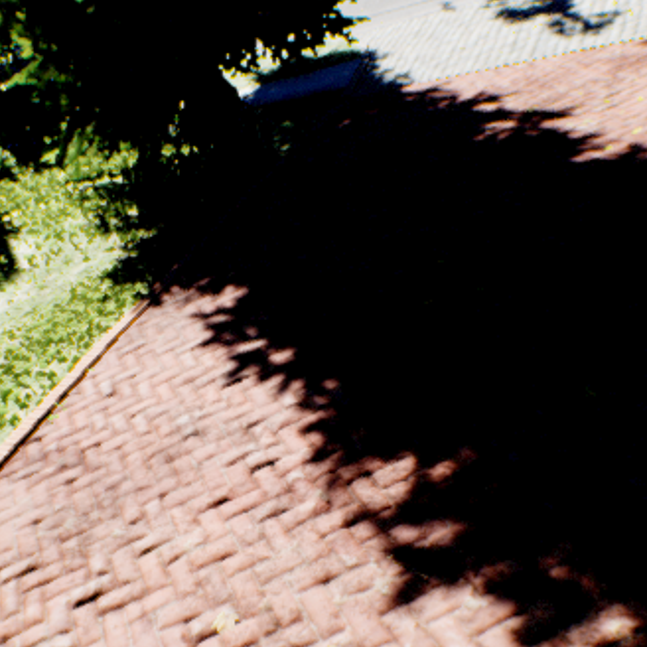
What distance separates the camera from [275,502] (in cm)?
420

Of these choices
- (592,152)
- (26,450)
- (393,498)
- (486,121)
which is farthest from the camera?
(486,121)

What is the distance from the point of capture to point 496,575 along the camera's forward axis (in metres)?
3.39

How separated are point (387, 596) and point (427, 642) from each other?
34 cm

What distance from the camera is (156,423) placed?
5.31 meters

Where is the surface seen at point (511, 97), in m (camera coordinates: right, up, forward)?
(2.56, 3.08, 9.95)

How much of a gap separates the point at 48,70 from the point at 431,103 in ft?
19.7

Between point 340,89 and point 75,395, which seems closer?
point 75,395

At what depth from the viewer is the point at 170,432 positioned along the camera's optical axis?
16.9ft

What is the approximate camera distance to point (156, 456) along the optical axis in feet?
16.2

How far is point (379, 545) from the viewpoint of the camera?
3.71 metres

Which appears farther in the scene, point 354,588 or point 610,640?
point 354,588

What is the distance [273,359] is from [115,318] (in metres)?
2.60

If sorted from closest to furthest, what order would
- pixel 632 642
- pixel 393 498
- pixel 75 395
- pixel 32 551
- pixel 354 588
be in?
pixel 632 642
pixel 354 588
pixel 393 498
pixel 32 551
pixel 75 395

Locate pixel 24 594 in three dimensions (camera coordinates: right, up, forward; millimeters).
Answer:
(-2113, -1918, 4001)

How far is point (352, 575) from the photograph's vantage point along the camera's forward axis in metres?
3.58

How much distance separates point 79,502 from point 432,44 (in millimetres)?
11314

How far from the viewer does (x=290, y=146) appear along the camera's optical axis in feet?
37.0

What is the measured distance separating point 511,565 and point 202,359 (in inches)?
138

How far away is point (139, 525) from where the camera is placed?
170 inches

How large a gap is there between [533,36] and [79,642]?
1165 centimetres

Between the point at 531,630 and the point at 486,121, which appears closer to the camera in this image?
the point at 531,630

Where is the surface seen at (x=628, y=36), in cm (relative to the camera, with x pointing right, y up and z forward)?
(436, 408, 1071)
